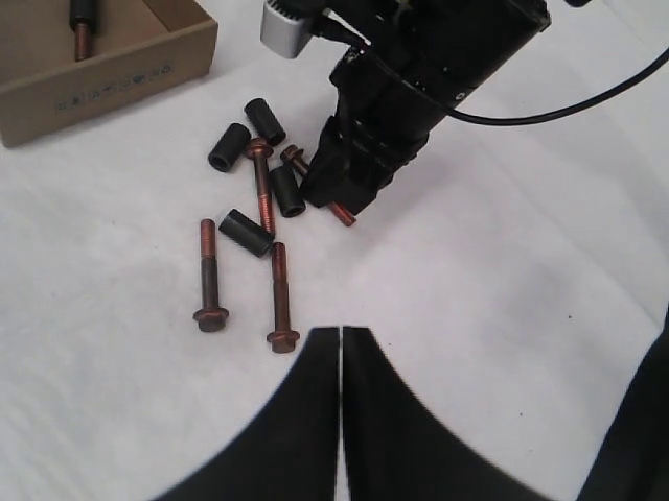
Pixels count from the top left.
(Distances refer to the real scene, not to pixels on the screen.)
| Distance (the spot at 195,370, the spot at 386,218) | 17.2 cm. |
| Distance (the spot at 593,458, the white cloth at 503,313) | 11.1 cm. |
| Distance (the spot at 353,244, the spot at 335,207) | 3.0 cm. |
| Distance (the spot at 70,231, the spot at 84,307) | 4.7 cm. |
